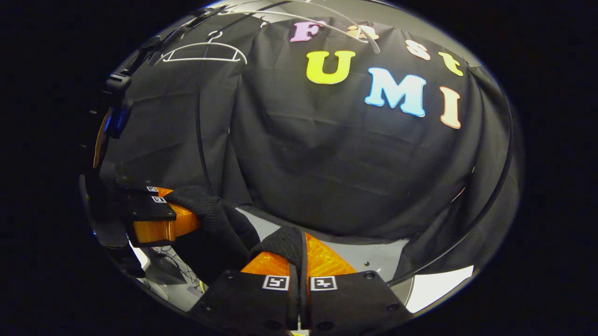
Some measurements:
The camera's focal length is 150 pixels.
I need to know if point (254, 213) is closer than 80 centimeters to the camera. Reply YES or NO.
NO

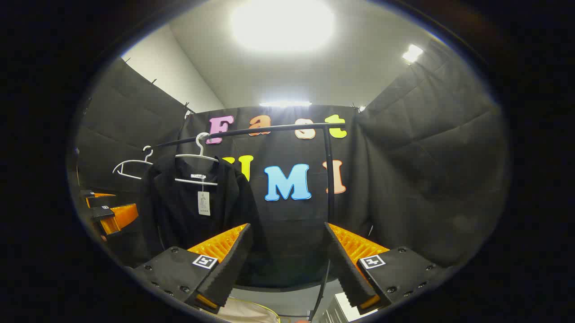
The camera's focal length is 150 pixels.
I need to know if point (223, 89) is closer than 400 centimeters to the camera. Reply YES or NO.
YES

